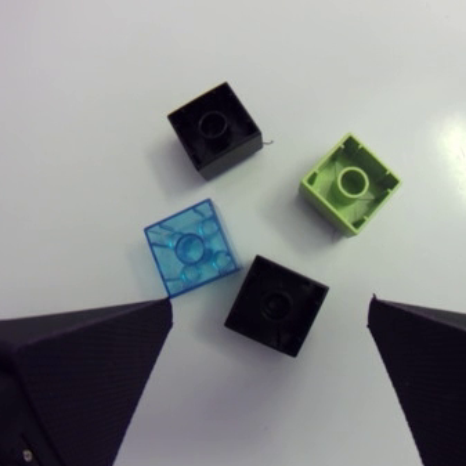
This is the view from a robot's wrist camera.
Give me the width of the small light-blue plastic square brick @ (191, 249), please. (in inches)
1.2 inches.
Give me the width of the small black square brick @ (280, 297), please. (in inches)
1.2 inches.
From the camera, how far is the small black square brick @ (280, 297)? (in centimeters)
12.2 centimeters.
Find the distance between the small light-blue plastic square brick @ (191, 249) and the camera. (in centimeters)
12.4 centimeters.
